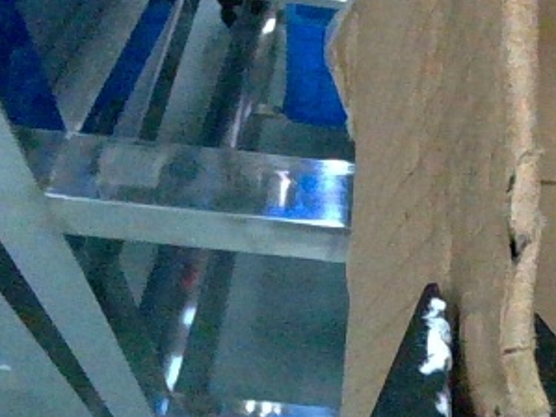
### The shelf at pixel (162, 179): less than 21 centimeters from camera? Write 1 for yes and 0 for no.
0

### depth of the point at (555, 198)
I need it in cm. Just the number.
27.8

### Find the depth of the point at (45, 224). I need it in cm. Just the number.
39.6

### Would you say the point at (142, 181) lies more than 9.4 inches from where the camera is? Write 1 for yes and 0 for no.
1

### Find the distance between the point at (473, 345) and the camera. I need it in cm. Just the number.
8.1

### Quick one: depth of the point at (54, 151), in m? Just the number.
0.376

